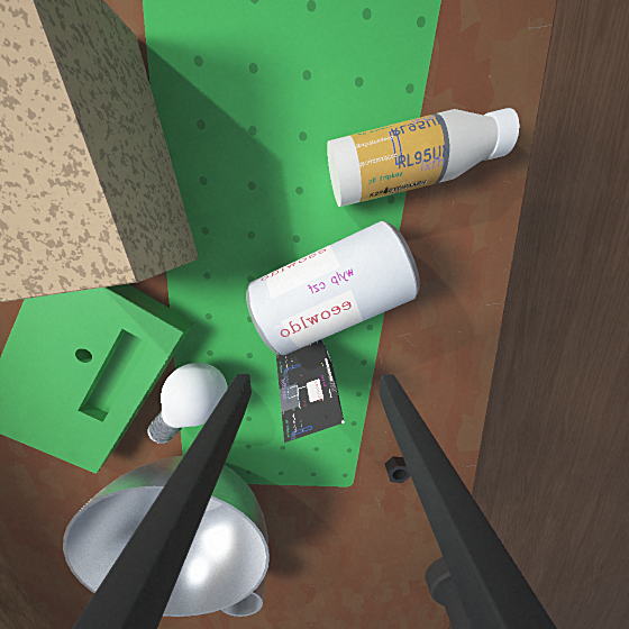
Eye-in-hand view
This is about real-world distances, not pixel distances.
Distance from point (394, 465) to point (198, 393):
23.6 cm
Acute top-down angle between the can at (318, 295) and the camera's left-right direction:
25 degrees
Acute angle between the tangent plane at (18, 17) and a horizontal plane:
0 degrees
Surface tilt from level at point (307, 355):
67 degrees
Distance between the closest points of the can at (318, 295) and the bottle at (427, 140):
1.8 cm
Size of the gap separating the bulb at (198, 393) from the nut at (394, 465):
20.6 cm
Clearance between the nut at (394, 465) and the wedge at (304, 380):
14.9 cm
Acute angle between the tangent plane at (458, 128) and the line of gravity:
72 degrees
